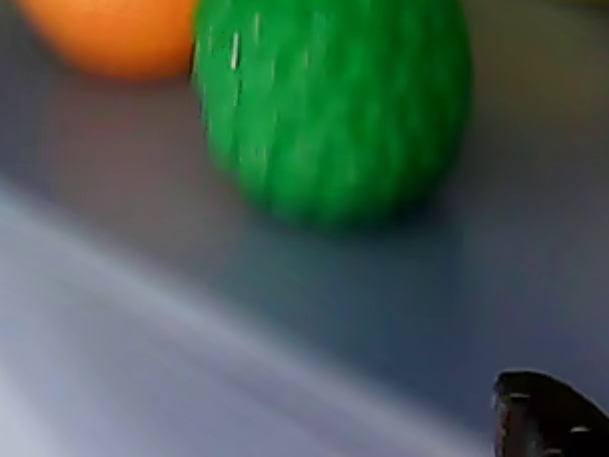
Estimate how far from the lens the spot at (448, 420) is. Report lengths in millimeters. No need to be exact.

~163 mm

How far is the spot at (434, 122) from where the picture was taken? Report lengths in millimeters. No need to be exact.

~182 mm

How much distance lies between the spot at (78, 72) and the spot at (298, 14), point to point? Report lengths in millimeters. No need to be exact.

~92 mm

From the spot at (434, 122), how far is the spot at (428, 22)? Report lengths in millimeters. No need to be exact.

~14 mm

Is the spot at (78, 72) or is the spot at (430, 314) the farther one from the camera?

the spot at (78, 72)

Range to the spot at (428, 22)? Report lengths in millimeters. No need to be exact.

~178 mm

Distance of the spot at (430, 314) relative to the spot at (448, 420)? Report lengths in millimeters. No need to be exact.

~21 mm

